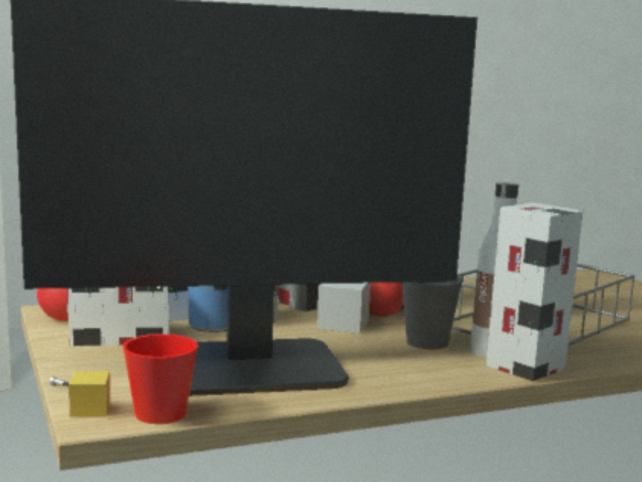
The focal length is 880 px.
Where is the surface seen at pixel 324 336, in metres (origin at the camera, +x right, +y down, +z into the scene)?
(0.004, 0.134, 1.232)

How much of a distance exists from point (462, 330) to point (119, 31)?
62.9cm

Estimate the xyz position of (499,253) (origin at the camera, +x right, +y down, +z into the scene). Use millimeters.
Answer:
(225, 16, 1100)

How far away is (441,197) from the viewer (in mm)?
1097

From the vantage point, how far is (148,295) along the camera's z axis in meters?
1.154

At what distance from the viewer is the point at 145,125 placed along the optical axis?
3.286ft

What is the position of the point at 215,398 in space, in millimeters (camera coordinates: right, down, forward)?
(-119, 179, 991)

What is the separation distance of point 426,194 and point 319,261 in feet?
0.515

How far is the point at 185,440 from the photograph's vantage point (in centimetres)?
91.2

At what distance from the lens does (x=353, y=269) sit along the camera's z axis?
1.091 m

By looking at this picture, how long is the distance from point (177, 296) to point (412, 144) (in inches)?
16.68

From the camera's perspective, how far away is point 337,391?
3.372 ft

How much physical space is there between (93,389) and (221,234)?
239 mm

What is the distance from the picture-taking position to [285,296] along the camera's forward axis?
137.7cm

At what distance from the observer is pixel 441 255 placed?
1.113 m

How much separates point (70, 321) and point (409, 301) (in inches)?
17.60

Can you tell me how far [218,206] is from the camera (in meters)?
1.038
